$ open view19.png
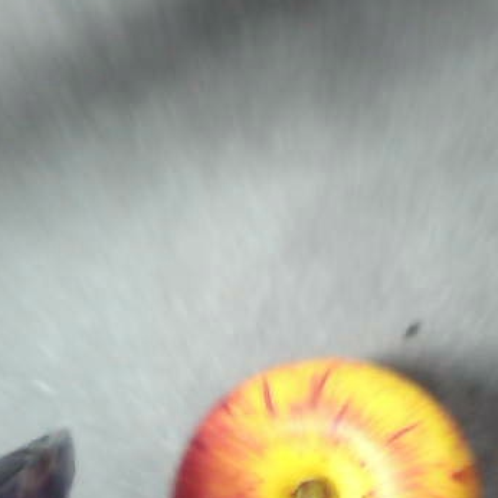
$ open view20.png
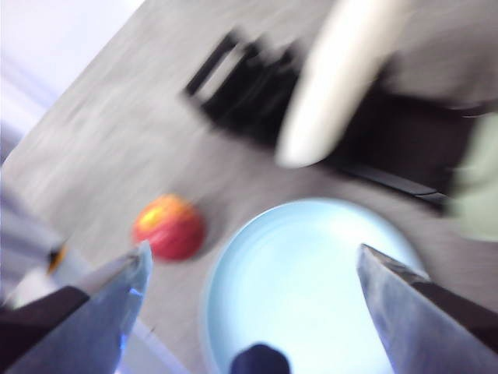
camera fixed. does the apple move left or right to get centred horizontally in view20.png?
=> right
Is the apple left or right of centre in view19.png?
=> right
